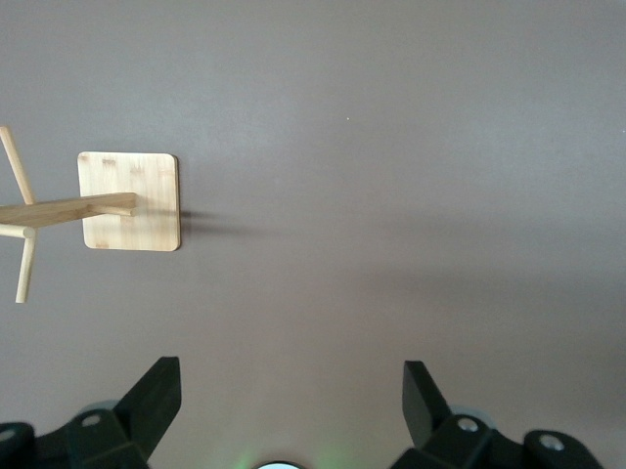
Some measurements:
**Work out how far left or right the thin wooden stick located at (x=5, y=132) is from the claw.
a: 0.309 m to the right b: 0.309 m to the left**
b

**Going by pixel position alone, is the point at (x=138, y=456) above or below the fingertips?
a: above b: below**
b

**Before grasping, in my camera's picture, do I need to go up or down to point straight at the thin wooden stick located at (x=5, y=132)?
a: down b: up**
b

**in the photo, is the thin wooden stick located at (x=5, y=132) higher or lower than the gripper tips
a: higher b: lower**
a

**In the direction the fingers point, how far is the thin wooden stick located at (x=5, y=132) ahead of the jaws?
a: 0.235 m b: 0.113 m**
a

